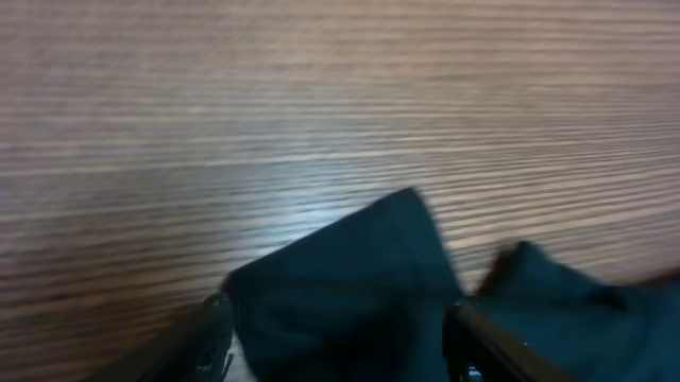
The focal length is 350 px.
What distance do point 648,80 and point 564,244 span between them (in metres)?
0.149

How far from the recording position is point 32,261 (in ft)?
0.334

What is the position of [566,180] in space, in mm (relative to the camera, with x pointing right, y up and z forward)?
(120, 6, 182)

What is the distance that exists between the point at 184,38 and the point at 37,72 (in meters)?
0.049

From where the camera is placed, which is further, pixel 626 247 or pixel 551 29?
pixel 551 29

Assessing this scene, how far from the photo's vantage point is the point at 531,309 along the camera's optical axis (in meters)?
0.145

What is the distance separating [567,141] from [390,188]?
11.6 cm

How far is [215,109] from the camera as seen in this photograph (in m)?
0.130

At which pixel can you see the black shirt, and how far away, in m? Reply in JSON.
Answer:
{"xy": [356, 271], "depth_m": 0.133}

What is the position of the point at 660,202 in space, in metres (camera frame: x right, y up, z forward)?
(0.189, -0.006, 0.203)

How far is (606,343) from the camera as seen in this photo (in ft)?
0.493

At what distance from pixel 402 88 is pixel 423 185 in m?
0.047

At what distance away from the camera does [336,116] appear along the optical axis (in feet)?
0.480

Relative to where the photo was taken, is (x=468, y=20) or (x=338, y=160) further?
(x=468, y=20)

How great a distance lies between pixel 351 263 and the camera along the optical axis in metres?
0.133

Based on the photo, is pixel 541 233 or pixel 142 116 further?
pixel 541 233

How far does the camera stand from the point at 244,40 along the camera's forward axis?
0.141m

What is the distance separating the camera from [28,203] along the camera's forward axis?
0.344 feet
